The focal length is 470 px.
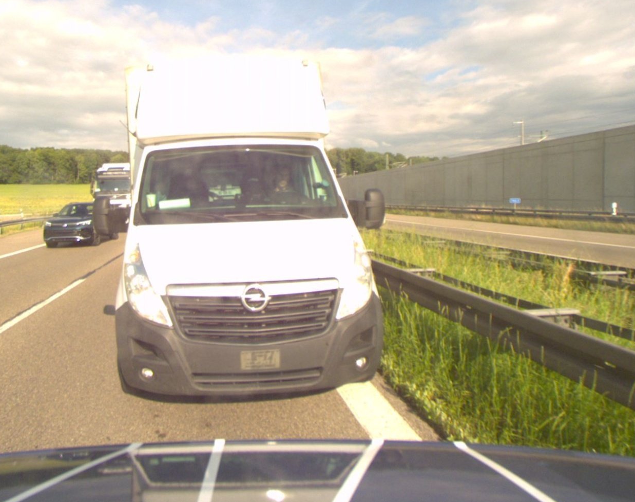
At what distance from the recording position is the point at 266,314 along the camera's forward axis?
3.06m

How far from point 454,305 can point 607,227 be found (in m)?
23.4

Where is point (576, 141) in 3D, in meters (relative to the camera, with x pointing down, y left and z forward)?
(-7.62, -16.82, 35.50)

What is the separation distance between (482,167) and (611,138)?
45.0 feet

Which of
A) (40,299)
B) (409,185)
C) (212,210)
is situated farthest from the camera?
(409,185)

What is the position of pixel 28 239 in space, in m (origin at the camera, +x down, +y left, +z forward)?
(-0.43, 13.72, 19.79)

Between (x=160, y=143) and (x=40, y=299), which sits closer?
(x=160, y=143)

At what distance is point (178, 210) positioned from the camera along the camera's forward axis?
4.73m

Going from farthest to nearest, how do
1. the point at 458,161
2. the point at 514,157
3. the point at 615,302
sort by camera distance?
1. the point at 458,161
2. the point at 514,157
3. the point at 615,302

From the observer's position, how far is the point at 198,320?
2.92 meters

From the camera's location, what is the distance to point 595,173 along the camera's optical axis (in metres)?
34.2

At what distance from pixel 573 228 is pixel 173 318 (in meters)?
27.6

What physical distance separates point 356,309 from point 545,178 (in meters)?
39.0

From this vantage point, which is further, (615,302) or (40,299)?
(40,299)

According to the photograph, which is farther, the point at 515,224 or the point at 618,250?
the point at 515,224

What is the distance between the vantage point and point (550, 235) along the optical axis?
23.0 m

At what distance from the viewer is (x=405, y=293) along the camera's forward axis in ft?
16.4

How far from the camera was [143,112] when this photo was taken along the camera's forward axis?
4093 millimetres

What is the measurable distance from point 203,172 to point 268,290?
5.27 ft

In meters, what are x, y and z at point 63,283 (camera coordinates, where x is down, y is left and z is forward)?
(0.73, 5.35, 9.01)

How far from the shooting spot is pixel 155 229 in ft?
11.8

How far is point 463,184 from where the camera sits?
1950 inches

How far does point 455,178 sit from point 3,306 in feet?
158
